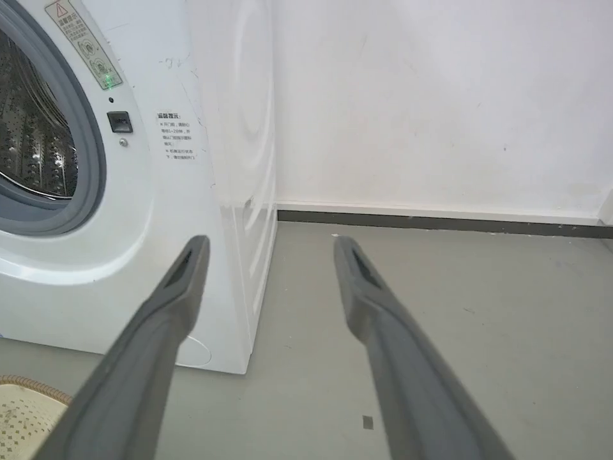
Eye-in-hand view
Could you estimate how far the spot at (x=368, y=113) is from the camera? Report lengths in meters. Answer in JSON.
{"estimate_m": 0.775}

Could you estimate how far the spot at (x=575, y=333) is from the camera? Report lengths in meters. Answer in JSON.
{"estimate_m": 0.697}

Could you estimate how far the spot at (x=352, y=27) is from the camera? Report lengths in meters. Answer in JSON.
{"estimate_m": 0.671}

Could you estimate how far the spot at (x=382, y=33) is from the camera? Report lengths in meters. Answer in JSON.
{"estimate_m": 0.676}

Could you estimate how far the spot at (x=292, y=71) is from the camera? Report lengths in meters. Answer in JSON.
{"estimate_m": 0.724}

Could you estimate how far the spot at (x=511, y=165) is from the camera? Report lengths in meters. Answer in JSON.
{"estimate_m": 0.836}

